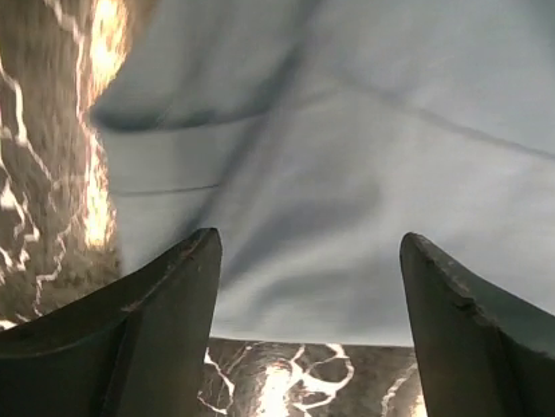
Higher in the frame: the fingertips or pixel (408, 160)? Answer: pixel (408, 160)
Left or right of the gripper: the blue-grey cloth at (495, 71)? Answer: right
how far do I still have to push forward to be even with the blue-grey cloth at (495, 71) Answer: approximately 5.5 cm
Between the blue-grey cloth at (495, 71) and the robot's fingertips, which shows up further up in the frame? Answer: the blue-grey cloth at (495, 71)
